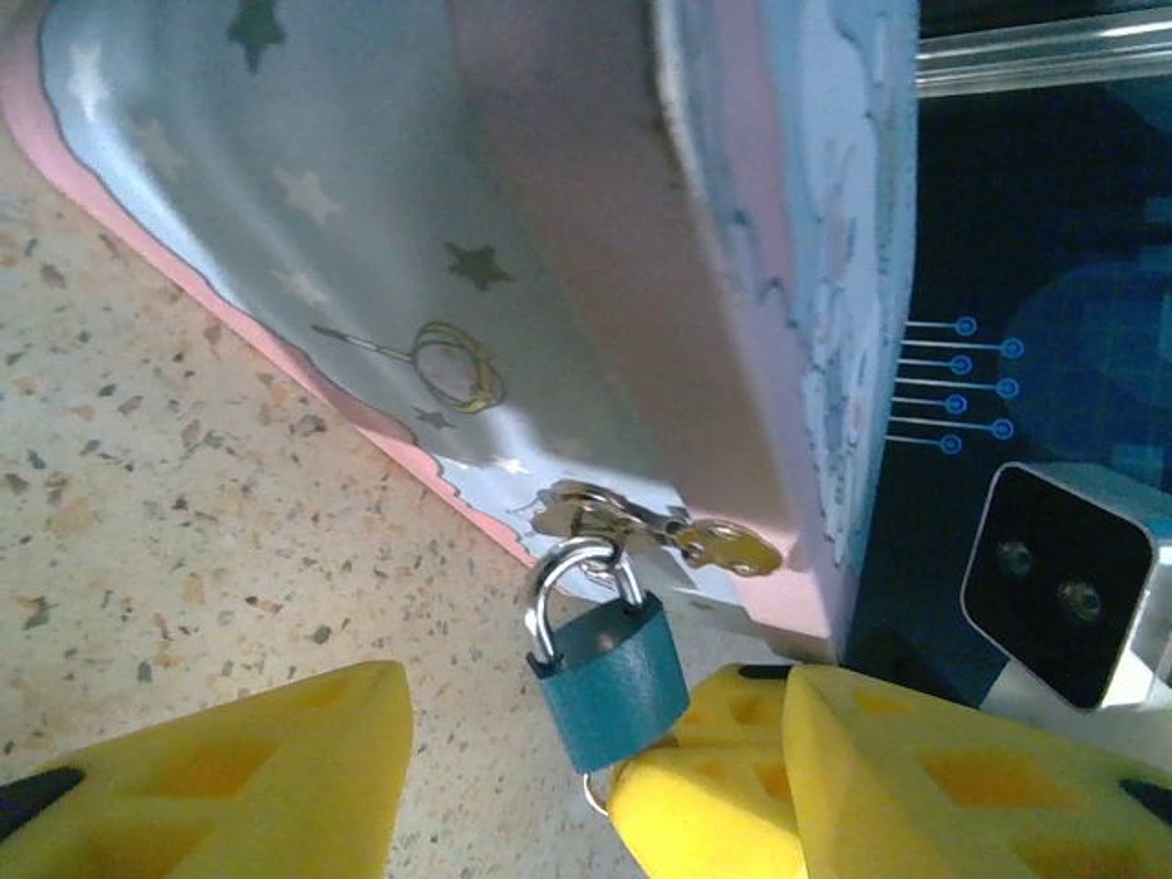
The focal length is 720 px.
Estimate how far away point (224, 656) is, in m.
0.106
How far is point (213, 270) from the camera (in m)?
0.085
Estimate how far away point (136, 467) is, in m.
0.092
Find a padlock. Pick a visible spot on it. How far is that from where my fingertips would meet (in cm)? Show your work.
Where the fingertips would meet: at (595, 700), depth ≈ 9.3 cm
Padlock: at (608, 669), depth ≈ 11.7 cm
Forward = object depth - fingertip depth = 11.7 - 9.3 = 2.4 cm
Right of the fingertips ≈ 0.2 cm
Down from the fingertips ≈ 0.4 cm
Straight-line distance = √(forward² + right² + down²) = √(2.4² + 0.2² + 0.4²) = 2.4 cm
